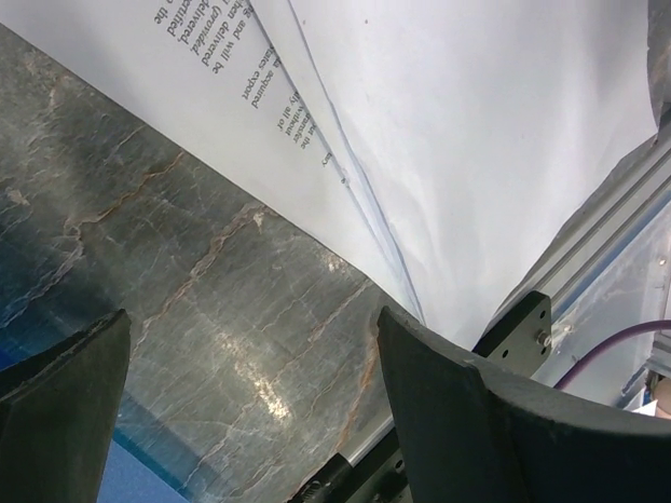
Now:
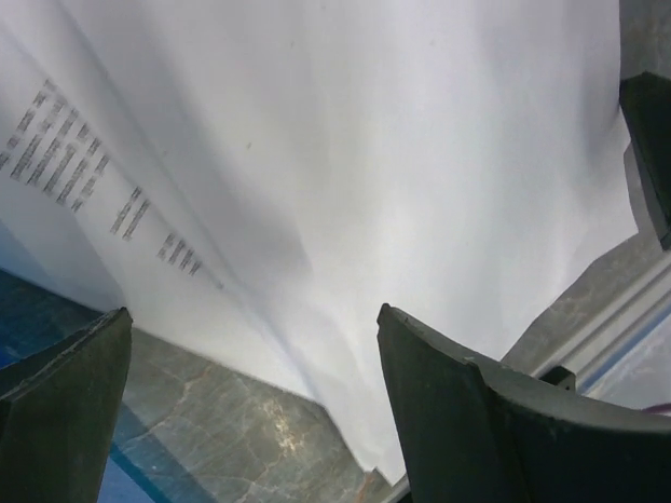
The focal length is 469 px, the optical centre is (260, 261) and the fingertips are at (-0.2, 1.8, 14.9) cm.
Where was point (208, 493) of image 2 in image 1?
[183, 440]
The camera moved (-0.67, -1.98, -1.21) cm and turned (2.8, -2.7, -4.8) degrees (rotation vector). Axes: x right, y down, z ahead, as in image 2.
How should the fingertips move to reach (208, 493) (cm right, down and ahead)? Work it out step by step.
In image 1: (183, 440)
Lens distortion: small
Without the rotation = (183, 440) rotated by (-2.8, 2.7, 4.8) degrees = (188, 459)
Parallax in y = 459 - 493 = -34 px
Pixels from centre = 459 - 261 = 198 px
Depth = (focal length · move down - pixels from centre · move ahead) / parallax = (469 · (-1.98) - 198 · (-1.21)) / (-34) = (-928.62 - (-239.58)) / (-34) = -689.04 / (-34) = 20.3 cm
Right of the camera = (x - centre x) · depth / focal length = (208 - 260) · 20.3 / 469 = -2.3 cm
Down from the camera = (y - centre y) · depth / focal length = (493 - 261) · 20.3 / 469 = 10.0 cm
Offset = (right, down, depth) - fingertips = (-2.3, 10.0, 20.3) - (-0.2, 1.8, 14.9) = (-2.1, 8.2, 5.4) cm
Between the fingers? no
